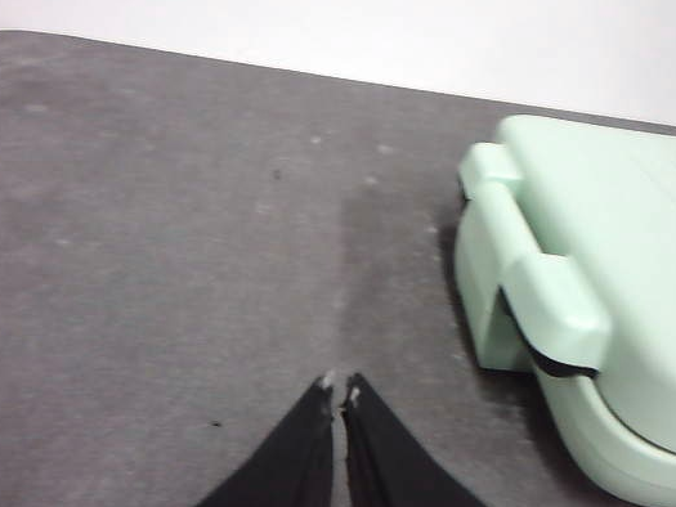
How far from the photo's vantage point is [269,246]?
37.1cm

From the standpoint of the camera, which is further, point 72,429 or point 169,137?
point 169,137

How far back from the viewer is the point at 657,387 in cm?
19.7

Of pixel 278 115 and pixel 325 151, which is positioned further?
pixel 278 115

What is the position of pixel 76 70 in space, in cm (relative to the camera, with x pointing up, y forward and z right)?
(18.0, 57.7, -25.6)

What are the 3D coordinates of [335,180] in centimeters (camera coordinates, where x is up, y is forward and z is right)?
(5.8, 46.3, -0.2)

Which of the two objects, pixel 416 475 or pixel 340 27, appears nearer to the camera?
pixel 416 475

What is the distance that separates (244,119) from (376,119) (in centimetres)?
13.7

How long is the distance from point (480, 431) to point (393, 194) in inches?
8.95

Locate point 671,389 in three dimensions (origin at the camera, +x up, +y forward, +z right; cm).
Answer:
(-4.5, 19.3, 11.0)

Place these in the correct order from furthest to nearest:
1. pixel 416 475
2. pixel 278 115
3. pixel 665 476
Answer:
pixel 278 115, pixel 665 476, pixel 416 475

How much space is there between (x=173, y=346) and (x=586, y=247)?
19.7 centimetres

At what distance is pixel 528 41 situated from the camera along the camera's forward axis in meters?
0.682

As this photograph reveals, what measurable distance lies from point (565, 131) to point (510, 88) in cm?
37.1

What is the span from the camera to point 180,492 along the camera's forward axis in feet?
0.734

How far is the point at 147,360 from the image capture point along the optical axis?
27.6 cm

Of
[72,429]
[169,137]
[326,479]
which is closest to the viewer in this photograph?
[326,479]

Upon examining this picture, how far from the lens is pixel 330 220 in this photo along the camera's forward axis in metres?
0.409

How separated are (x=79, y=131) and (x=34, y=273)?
0.188 meters

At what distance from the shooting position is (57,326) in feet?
0.939

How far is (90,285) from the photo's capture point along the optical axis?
31.5cm

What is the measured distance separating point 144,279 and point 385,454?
0.265 metres

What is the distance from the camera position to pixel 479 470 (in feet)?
0.831
